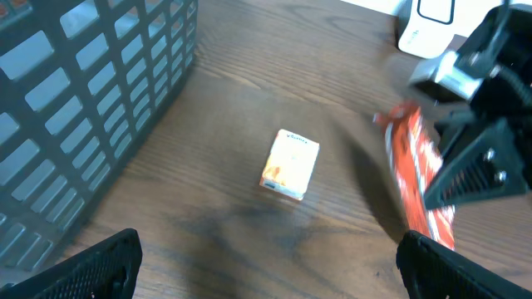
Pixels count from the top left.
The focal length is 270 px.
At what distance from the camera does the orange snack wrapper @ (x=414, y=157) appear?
8.5 inches
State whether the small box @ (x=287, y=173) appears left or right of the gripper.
right
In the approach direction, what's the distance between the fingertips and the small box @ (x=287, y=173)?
7.5 inches
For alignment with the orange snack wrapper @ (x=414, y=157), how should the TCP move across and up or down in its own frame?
4.7 inches to the right, then 1.1 inches down
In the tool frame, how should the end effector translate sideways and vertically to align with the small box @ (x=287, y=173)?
0.8 inches to the right, then 3.3 inches down
